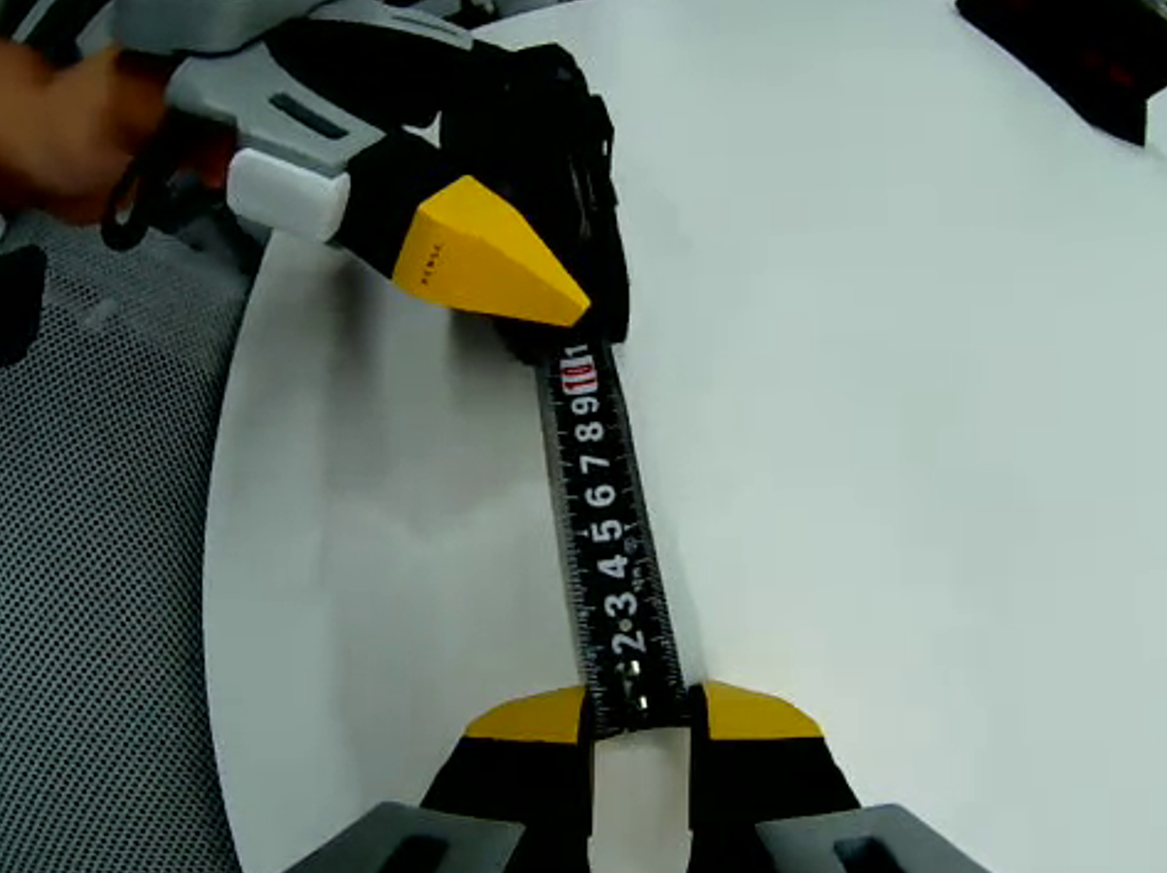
Operator: To grasp the blade, what opening width is needed?
Robot: 0.020 m
Operator: How far away does the blade sit from the point where this was shot?
Robot: 0.123 m
